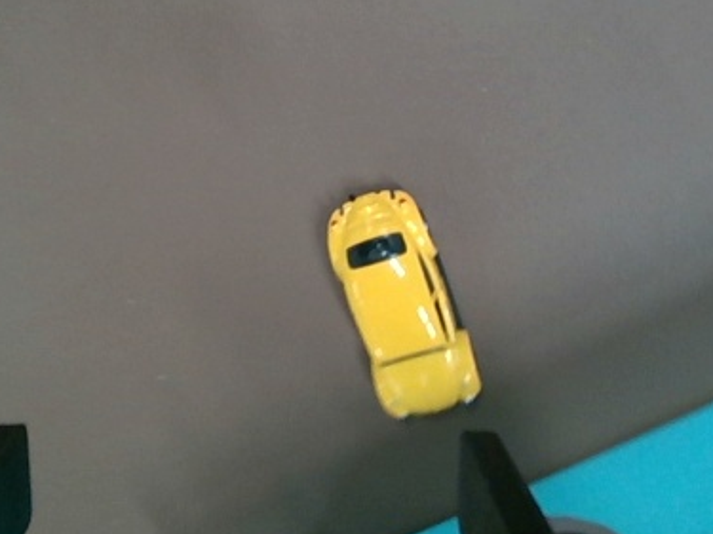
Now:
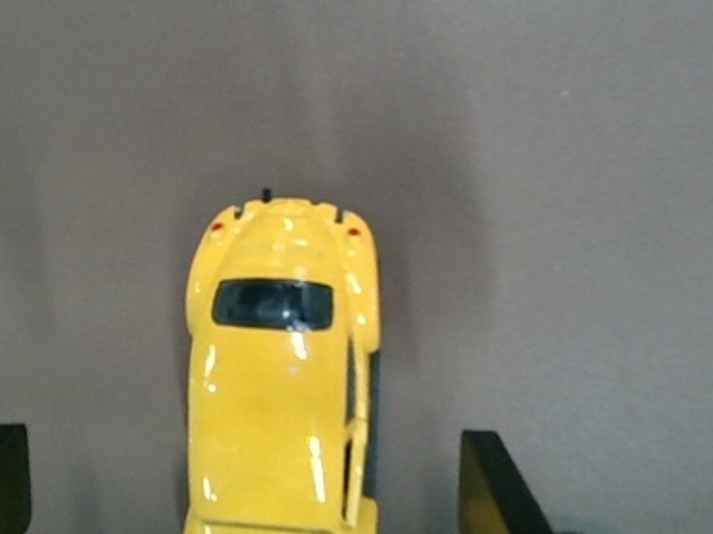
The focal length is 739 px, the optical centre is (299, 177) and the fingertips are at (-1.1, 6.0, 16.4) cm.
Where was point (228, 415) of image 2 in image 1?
[374, 312]
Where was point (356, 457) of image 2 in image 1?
[443, 307]
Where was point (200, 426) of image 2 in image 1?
[363, 322]
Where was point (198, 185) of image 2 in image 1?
[313, 204]
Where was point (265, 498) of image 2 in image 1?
[406, 343]
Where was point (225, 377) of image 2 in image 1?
[366, 294]
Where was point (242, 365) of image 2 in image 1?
[372, 286]
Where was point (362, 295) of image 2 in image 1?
[417, 230]
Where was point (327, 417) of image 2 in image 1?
[422, 294]
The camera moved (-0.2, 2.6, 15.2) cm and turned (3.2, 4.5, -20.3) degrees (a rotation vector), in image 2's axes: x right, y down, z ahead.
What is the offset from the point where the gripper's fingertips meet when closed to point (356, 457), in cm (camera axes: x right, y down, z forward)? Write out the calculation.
In image 1: (443, 307)
Lens distortion: small
With the camera's turn undone = (443, 307) rotated by (-3.2, -4.5, 20.3) degrees = (325, 380)
Disparity in y = 380 - 457 = -77 px
Pixels from centre = 380 - 177 = 203 px
Depth = (focal length * move down - pixels from centre * move ahead) / disparity = (739 * 2.6 - 203 * 15.2) / (-77) = (1921.4 - 3085.6) / (-77) = -1164.2 / (-77) = 15.1 cm
Right of the camera = (x - centre x) * depth / focal length = (356 - 299) * 15.1 / 739 = 1.2 cm
Down from the camera = (y - centre y) * depth / focal length = (457 - 177) * 15.1 / 739 = 5.7 cm
Offset = (right, down, depth) - fingertips = (1.2, 5.7, 15.1) - (-1.1, 6.0, 16.4) = (2.3, -0.3, -1.3) cm
Would closing now pinch that exact spot? maybe
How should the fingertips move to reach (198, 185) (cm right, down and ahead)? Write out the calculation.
In image 1: (313, 204)
Lens distortion: small
With the camera's turn undone = (313, 204) rotated by (-3.2, -4.5, 20.3) degrees = (238, 238)
Disparity in y = 238 - 185 = 53 px
Pixels from centre = 238 - 177 = 61 px
Depth = (focal length * move down - pixels from centre * move ahead) / disparity = (739 * 2.6 - 61 * 15.2) / 53 = (1921.4 - 927.2) / 53 = 994.2 / 53 = 18.8 cm
Right of the camera = (x - centre x) * depth / focal length = (198 - 299) * 18.8 / 739 = -2.6 cm
Down from the camera = (y - centre y) * depth / focal length = (185 - 177) * 18.8 / 739 = 0.2 cm
Offset = (right, down, depth) - fingertips = (-2.6, 0.2, 18.8) - (-1.1, 6.0, 16.4) = (-1.5, -5.8, 2.4) cm
Would closing now pinch that exact spot? no
